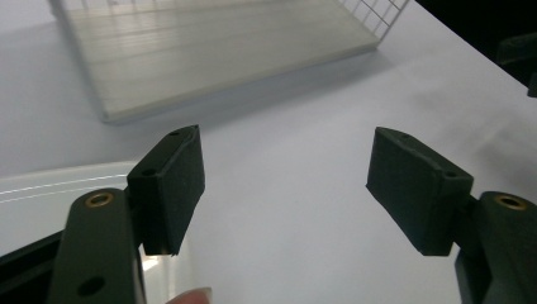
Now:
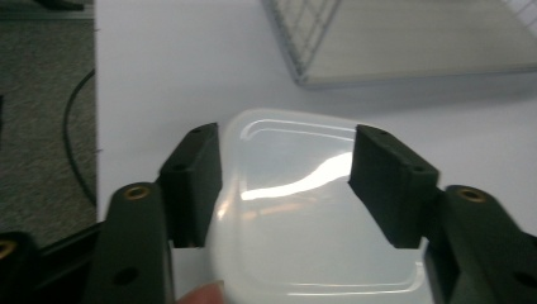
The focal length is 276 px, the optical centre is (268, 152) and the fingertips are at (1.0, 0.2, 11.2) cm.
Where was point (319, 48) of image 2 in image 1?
[123, 79]
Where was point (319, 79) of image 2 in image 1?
[125, 111]
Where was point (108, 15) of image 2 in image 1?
out of view
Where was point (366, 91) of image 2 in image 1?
[188, 110]
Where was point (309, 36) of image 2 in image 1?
[113, 67]
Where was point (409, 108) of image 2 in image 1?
[238, 115]
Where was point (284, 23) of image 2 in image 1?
[84, 59]
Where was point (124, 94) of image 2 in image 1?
out of view
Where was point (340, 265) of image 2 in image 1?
out of view
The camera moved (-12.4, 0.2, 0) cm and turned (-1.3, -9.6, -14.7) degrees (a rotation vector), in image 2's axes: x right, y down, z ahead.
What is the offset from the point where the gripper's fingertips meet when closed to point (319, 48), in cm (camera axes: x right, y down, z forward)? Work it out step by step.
Same point in image 1: (123, 79)
Lens distortion: small
With the camera's turn undone = (123, 79) rotated by (1.3, 9.6, 14.7) degrees = (198, 50)
Disparity in x = 198 - 319 = -121 px
Pixels from centre = 198 - 268 = -70 px
Depth = (focal length · move right - pixels from centre · move ahead) / disparity = (276 · (-12.4) - (-70) · 0) / (-121) = (-3422.4 - 0) / (-121) = -3422.4 / (-121) = 28.3 cm
Right of the camera = (x - centre x) · depth / focal length = (319 - 268) · 28.3 / 276 = 5.2 cm
Down from the camera = (y - centre y) · depth / focal length = (48 - 152) · 28.3 / 276 = -10.7 cm
From the fingertips = (right, down, depth) - fingertips = (5.2, -10.7, 28.3) - (1.0, 0.2, 11.2) = (4.2, -10.9, 17.1) cm
If I closed now, would that point be between the fingertips? no
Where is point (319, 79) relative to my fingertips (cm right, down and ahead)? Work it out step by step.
Same point in image 1: (125, 111)
Lens distortion: small
With the camera's turn undone = (125, 111) rotated by (1.3, 9.6, 14.7) degrees = (193, 80)
Disparity in x = 193 - 319 = -126 px
Pixels from centre = 193 - 268 = -75 px
Depth = (focal length · move right - pixels from centre · move ahead) / disparity = (276 · (-12.4) - (-75) · 0) / (-126) = (-3422.4 - 0) / (-126) = -3422.4 / (-126) = 27.2 cm
Right of the camera = (x - centre x) · depth / focal length = (319 - 268) · 27.2 / 276 = 5.0 cm
Down from the camera = (y - centre y) · depth / focal length = (79 - 152) · 27.2 / 276 = -7.2 cm
From the fingertips = (right, down, depth) - fingertips = (5.0, -7.2, 27.2) - (1.0, 0.2, 11.2) = (4.0, -7.4, 16.0) cm
If I closed now, would that point be between the fingertips? no
